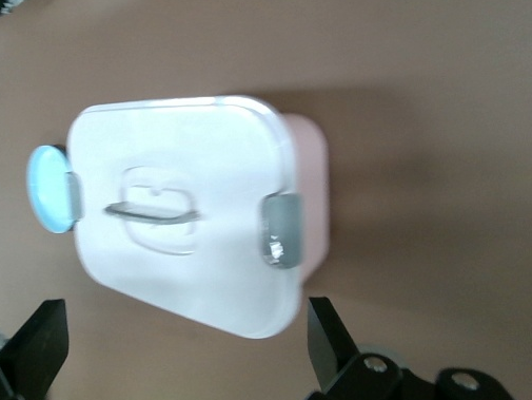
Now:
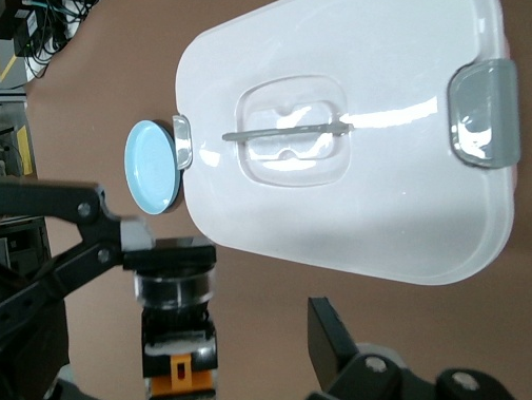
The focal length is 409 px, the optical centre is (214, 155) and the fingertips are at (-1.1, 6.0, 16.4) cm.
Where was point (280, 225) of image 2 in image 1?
[150, 279]
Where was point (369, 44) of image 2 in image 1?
[213, 160]
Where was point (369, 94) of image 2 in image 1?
[212, 196]
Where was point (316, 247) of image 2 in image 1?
[176, 300]
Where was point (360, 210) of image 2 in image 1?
[204, 279]
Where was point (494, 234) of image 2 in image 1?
[285, 312]
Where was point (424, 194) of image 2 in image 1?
[243, 277]
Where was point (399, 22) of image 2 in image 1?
[232, 151]
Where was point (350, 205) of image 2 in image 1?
[197, 274]
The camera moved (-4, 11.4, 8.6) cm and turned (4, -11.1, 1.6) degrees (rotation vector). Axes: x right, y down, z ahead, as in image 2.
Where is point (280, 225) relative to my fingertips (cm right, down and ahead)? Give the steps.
In image 1: (150, 279)
Lens distortion: small
Corrected for the turn = (150, 279) rotated by (-4, 11.1, -1.6) degrees = (233, 310)
Disparity in y = 310 - 225 = 85 px
Pixels from centre = 310 - 155 = 155 px
Depth = (focal length × move down - pixels from centre × move ahead) / disparity = (409 × 11.4 - 155 × 8.6) / 85 = (4662.6 - 1333) / 85 = 3329.6 / 85 = 39.2 cm
Right of the camera = (x - centre x) × depth / focal length = (280 - 214) × 39.2 / 409 = 6.3 cm
Down from the camera = (y - centre y) × depth / focal length = (225 - 155) × 39.2 / 409 = 6.7 cm
From the fingertips = (right, down, depth) - fingertips = (6.3, 6.7, 39.2) - (-1.1, 6.0, 16.4) = (7.4, 0.7, 22.8) cm
Between the fingers? no
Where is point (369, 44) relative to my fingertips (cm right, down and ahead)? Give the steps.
In image 1: (213, 160)
Lens distortion: small
Corrected for the turn = (213, 160) rotated by (-4, 11.1, -1.6) degrees = (294, 188)
Disparity in y = 188 - 44 = 144 px
Pixels from centre = 188 - 155 = 33 px
Depth = (focal length × move down - pixels from centre × move ahead) / disparity = (409 × 11.4 - 33 × 8.6) / 144 = (4662.6 - 283.8) / 144 = 4378.8 / 144 = 30.4 cm
Right of the camera = (x - centre x) × depth / focal length = (369 - 214) × 30.4 / 409 = 11.5 cm
Down from the camera = (y - centre y) × depth / focal length = (44 - 155) × 30.4 / 409 = -8.3 cm
From the fingertips = (right, down, depth) - fingertips = (11.5, -8.3, 30.4) - (-1.1, 6.0, 16.4) = (12.6, -14.3, 14.0) cm
Between the fingers? no
